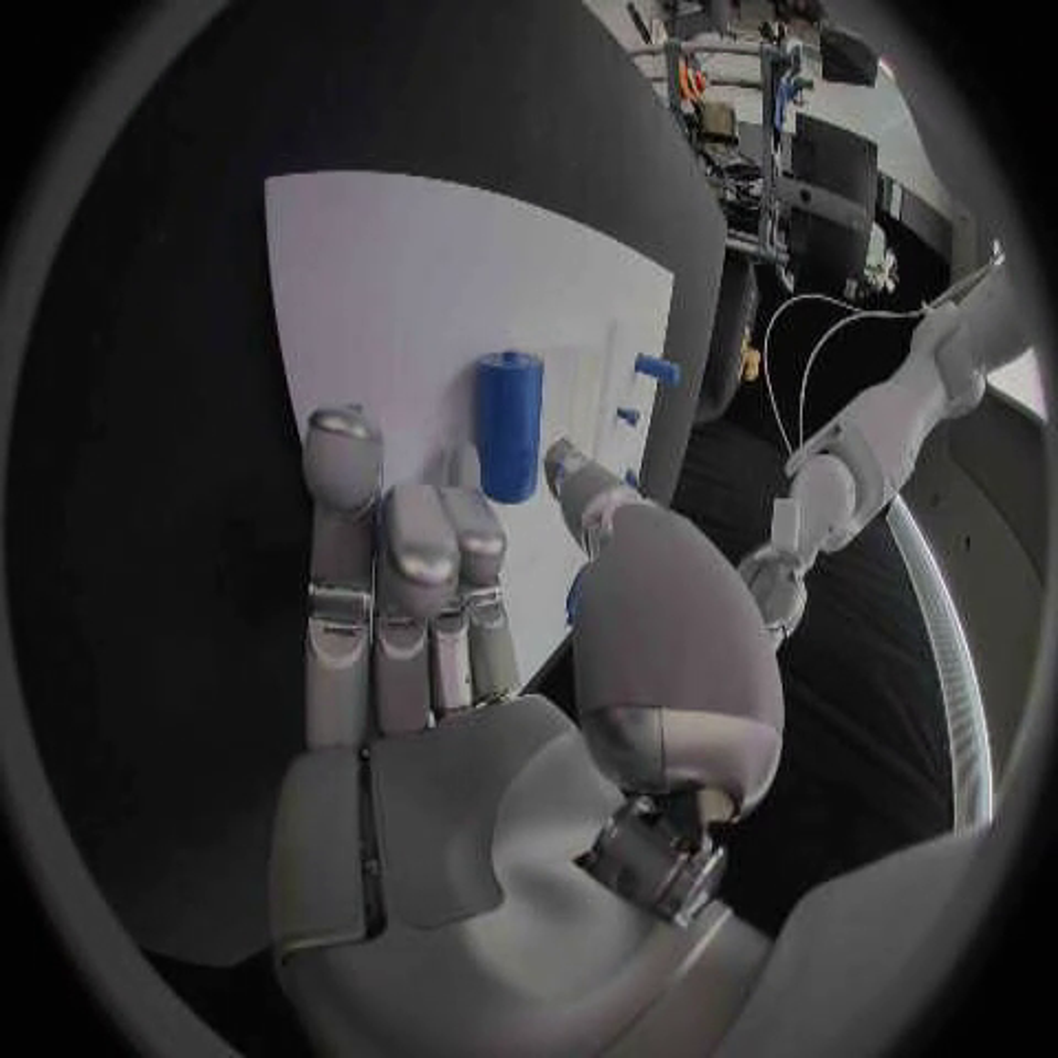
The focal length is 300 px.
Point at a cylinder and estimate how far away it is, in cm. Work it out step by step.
Pixel: (510, 426)
Opposite edges: (476, 426), (542, 429)
Span in pixels = sqrt((542 - 476)^2 + (429 - 426)^2) = 66 px
Actual span: about 3.2 cm
Depth = focal length * actual span / span in pixels = 300 * 3.2 / 66 = 14.5 cm
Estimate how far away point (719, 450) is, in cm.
195.0
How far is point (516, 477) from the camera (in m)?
0.146
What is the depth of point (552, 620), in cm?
34.8
